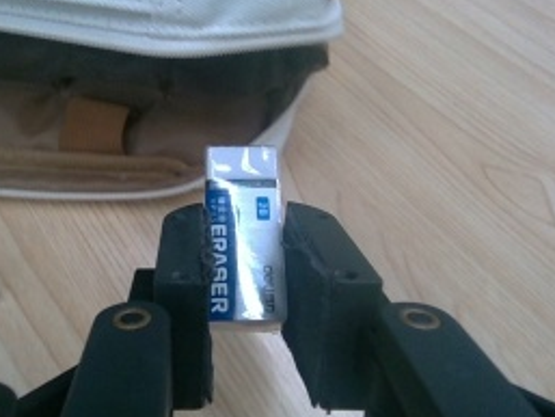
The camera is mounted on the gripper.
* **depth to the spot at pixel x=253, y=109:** 0.184m
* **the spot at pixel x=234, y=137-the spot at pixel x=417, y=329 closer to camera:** The spot at pixel x=417, y=329
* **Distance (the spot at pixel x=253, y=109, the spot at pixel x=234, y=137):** 0.015m
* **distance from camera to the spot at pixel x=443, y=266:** 0.167m
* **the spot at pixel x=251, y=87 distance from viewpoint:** 0.186m
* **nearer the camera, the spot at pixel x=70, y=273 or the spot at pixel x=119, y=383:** The spot at pixel x=119, y=383
